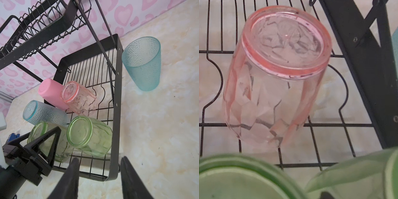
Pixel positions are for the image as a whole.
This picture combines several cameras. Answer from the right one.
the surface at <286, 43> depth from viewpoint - 0.15 metres
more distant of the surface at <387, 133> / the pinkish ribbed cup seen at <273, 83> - the surface at <387, 133>
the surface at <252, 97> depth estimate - 0.15 metres
